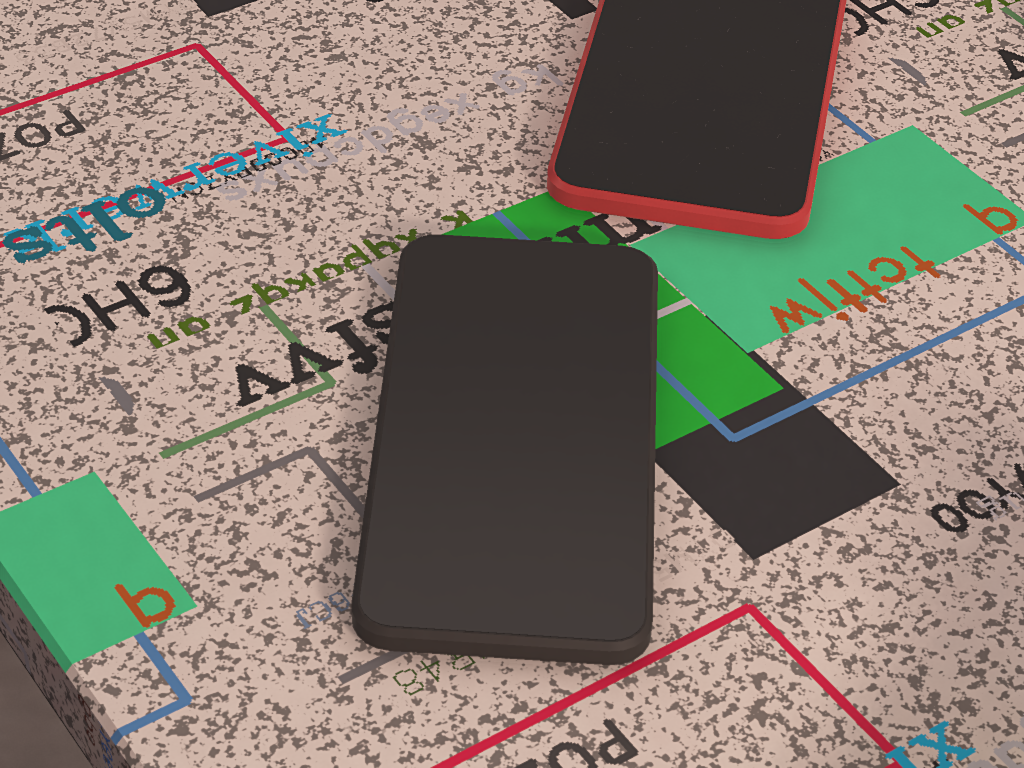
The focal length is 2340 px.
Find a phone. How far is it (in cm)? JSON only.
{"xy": [514, 454], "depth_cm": 59.1}
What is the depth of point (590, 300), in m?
0.636
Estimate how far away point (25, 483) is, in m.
0.590
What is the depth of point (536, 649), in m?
0.548
